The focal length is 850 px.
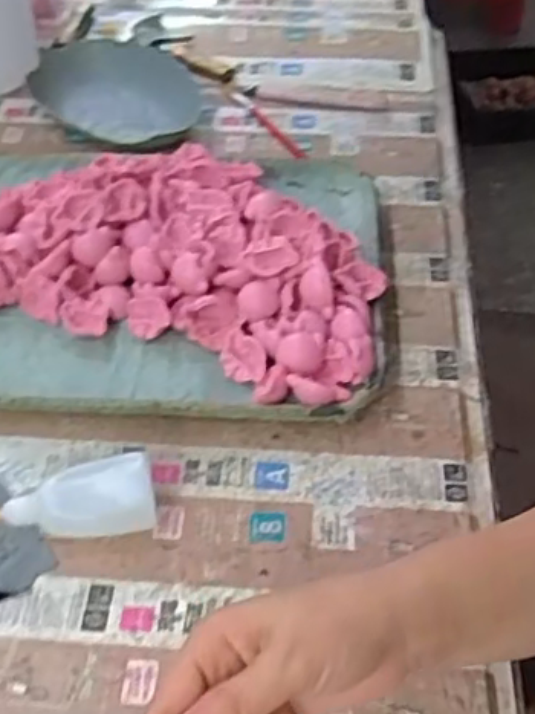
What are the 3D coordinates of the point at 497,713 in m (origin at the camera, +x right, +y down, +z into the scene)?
(0.110, 0.171, 0.395)

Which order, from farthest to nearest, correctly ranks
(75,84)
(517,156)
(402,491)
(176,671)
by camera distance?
(517,156), (75,84), (402,491), (176,671)

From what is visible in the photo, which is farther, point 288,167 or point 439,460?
point 288,167

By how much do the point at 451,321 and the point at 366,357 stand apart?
10.0cm

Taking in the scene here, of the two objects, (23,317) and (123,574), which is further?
(23,317)

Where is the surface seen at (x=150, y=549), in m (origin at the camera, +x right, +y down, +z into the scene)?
(-0.064, 0.106, 0.460)

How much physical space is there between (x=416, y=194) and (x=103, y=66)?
11.88 inches

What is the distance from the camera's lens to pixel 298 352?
1.740 ft

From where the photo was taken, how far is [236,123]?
75.2 centimetres

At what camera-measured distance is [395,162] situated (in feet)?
2.34

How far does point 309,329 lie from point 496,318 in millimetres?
1164

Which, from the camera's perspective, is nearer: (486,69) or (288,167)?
(288,167)

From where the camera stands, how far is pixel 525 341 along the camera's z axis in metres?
1.59

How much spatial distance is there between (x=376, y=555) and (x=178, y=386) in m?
0.16

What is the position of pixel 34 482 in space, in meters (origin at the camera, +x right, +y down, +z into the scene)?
(-0.137, 0.074, 0.492)

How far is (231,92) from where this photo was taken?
2.565ft

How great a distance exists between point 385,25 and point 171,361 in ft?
1.59

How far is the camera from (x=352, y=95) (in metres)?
0.77

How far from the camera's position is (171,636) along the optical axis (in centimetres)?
42.1

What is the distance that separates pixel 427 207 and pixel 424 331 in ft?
0.46

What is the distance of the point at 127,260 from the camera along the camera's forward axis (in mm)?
585

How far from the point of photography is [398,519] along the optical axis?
0.47 m

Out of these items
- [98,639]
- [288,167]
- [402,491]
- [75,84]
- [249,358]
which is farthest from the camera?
[75,84]
